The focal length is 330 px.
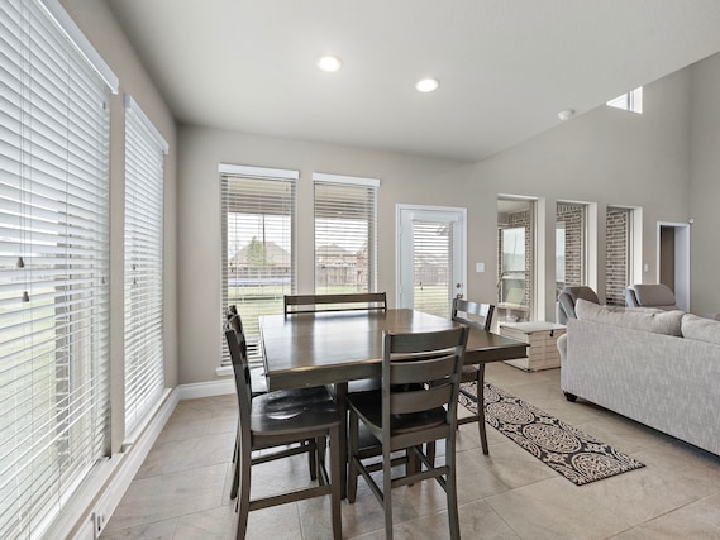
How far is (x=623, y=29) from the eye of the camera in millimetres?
1816

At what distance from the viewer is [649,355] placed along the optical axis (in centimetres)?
235

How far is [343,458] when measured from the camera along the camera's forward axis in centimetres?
188

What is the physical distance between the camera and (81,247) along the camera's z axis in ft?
5.21

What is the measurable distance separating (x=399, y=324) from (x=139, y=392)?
185cm

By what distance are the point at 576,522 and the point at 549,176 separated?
449cm

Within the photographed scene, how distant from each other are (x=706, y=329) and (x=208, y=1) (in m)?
3.53

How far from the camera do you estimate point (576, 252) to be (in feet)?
17.2

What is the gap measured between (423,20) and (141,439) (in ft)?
10.0

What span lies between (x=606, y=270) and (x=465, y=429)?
450cm

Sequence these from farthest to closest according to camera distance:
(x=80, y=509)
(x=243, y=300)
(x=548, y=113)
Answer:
(x=243, y=300)
(x=548, y=113)
(x=80, y=509)

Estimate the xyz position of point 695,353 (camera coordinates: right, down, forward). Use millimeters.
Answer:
(2178, 542, 2101)

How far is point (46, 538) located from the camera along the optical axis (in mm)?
1228

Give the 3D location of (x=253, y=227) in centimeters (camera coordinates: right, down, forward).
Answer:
(-112, -45, 344)

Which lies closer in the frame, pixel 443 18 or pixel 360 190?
pixel 443 18

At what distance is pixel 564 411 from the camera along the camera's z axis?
285 centimetres

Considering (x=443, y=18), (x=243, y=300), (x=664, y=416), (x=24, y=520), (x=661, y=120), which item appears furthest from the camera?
(x=661, y=120)

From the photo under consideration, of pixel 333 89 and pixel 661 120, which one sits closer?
pixel 333 89

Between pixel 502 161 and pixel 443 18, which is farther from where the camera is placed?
pixel 502 161

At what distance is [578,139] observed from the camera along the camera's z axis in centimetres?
498

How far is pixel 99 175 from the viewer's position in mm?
1700

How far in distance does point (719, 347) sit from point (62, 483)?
3.56 m

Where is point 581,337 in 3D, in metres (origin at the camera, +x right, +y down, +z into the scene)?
(1.97, 0.60, 2.89)
